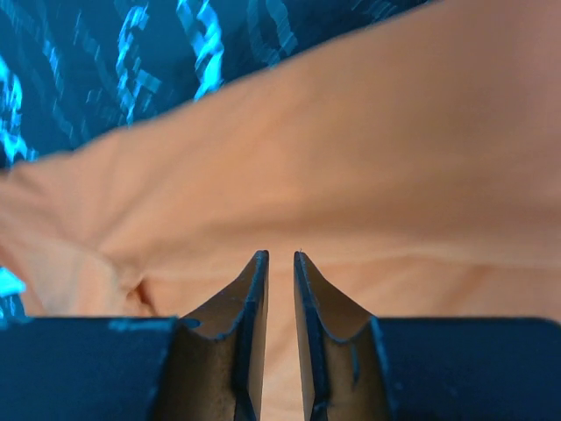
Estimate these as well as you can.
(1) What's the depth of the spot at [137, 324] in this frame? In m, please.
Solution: 0.034 meters
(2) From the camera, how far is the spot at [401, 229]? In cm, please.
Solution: 19.1 centimeters
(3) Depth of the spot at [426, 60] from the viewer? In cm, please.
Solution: 15.6 centimeters
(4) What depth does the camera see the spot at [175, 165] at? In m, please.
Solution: 0.232 meters
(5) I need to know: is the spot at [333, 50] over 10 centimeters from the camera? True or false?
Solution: True
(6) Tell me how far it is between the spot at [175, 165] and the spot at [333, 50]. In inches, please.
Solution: 5.0 inches
